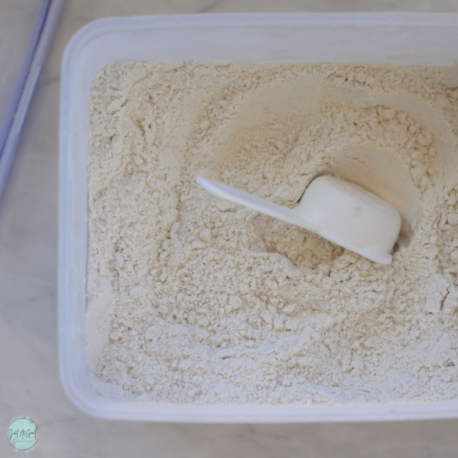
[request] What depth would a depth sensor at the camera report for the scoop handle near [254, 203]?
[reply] 38.6 cm
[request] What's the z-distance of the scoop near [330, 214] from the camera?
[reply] 41.8 cm
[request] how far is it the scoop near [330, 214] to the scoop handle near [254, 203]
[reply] 6.1 cm
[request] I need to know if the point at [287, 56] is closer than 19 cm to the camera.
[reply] Nope
